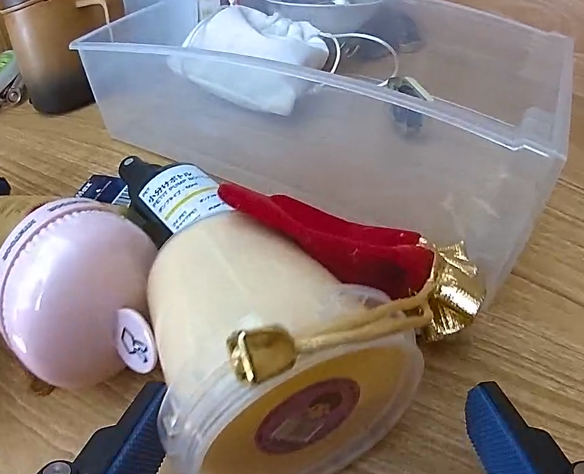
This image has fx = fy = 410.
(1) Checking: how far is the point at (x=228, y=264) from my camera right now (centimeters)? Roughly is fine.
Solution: approximately 10 cm
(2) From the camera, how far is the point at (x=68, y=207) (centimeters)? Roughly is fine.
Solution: approximately 12 cm
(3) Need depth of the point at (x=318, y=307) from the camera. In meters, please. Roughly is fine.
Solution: approximately 0.09 m
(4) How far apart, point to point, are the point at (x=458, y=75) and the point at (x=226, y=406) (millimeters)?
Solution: approximately 259 mm
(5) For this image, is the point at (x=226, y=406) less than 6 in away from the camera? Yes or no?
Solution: yes
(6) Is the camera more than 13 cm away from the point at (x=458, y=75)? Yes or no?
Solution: yes
